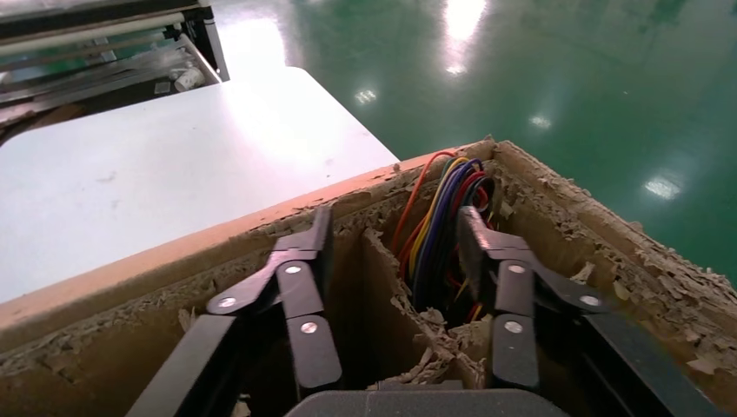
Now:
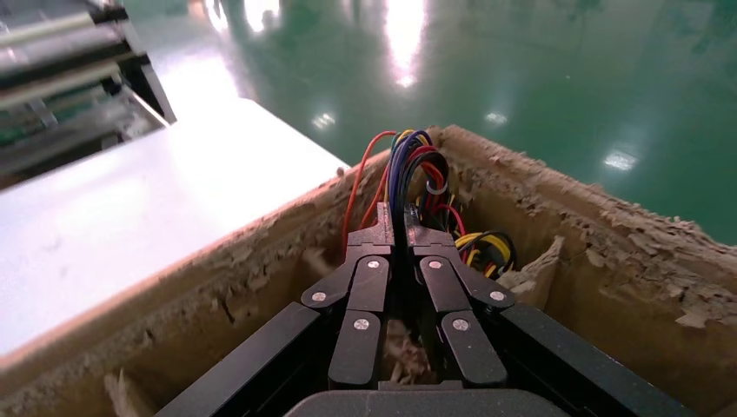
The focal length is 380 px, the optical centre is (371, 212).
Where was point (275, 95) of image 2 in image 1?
[322, 63]
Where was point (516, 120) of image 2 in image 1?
[560, 127]
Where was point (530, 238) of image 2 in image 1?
[562, 260]
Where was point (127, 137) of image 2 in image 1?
[179, 84]
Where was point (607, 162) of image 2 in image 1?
[648, 187]
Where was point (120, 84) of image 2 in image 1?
[179, 31]
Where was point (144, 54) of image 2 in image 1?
[208, 5]
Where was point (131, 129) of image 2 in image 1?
[184, 77]
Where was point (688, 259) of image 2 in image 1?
[712, 309]
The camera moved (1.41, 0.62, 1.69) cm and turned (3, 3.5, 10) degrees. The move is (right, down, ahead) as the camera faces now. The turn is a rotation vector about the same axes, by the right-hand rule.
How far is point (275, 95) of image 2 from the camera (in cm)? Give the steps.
In image 1: (322, 63)
Lens distortion: small
With the camera's turn undone = (322, 63) rotated by (-3, -3.5, -10) degrees = (276, 96)
Disparity in x = 276 − 275 = 1 px, too small to triangulate
Estimated depth ≈ 225.3 cm
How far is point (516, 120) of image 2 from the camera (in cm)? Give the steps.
In image 1: (560, 127)
Lens distortion: small
With the camera's turn undone = (560, 127) rotated by (-3, -3.5, -10) degrees = (515, 121)
Disparity in x = 515 − 516 = -1 px, too small to triangulate
Estimated depth ≈ 188.6 cm
